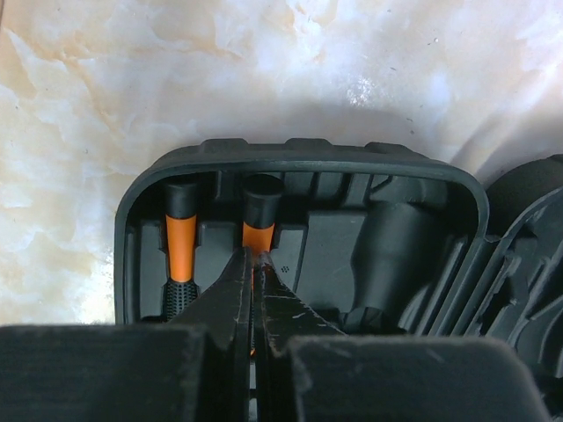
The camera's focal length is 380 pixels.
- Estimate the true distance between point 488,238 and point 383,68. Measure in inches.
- The segment joining point 488,238 and point 383,68 has a length of 3.2 in.
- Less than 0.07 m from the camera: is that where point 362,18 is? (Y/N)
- N.
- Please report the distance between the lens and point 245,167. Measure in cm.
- Point 245,167 appears at a camera distance of 13.1 cm.
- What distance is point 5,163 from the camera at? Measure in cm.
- The distance from the camera to point 5,163 is 14.5 cm.
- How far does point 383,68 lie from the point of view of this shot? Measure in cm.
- Point 383,68 is at a depth of 14.8 cm.
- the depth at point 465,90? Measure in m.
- The camera is separated from point 465,90 by 0.159 m.
